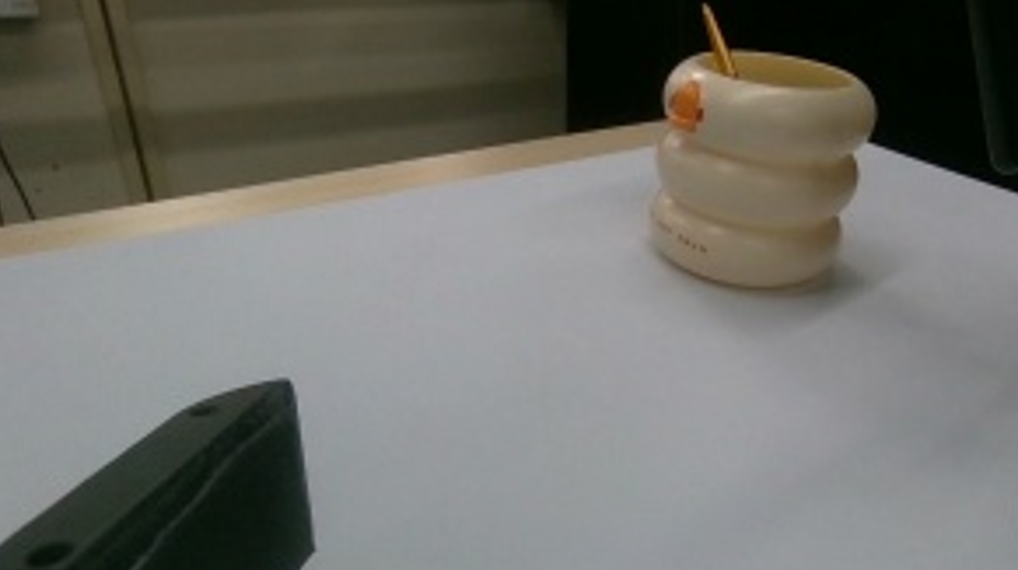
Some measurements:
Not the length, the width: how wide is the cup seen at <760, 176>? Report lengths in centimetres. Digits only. 9.4
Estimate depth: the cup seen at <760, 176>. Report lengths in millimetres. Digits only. 349
